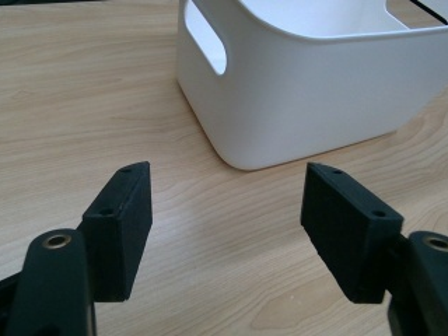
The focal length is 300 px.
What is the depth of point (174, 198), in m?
0.267
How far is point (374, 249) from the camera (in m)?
0.072
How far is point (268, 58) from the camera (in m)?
0.185
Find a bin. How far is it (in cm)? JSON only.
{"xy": [322, 77], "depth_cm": 20.1}
